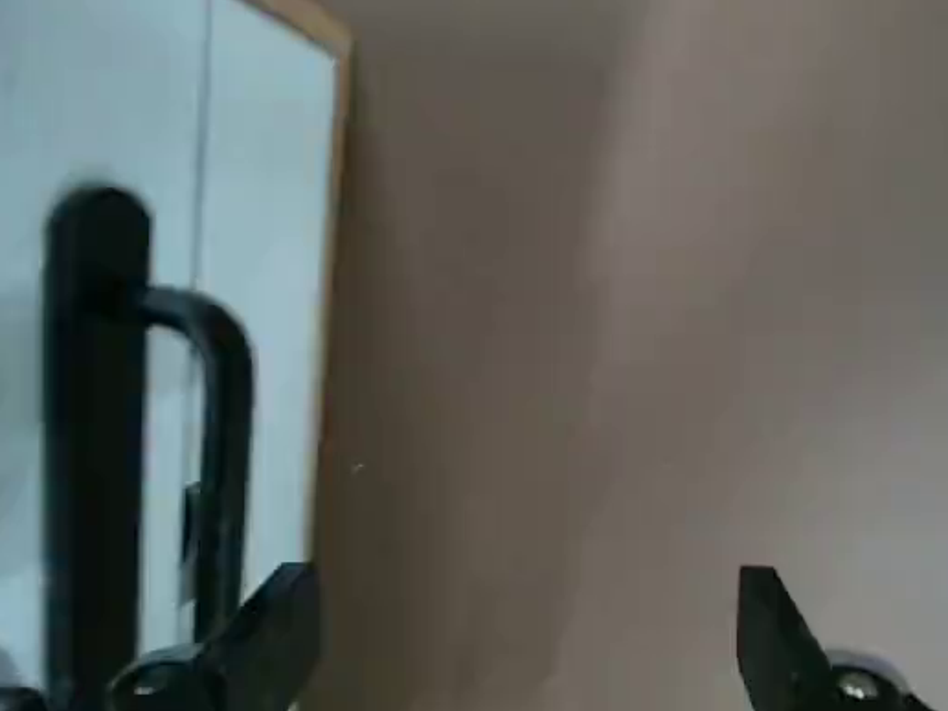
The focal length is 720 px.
**Are you pointing at the dark handle near (105, 447) closely enough that the miss is under 5 cm? Yes or no?**
No

**For this image, determine the depth of the dark handle near (105, 447).**
16.4 cm

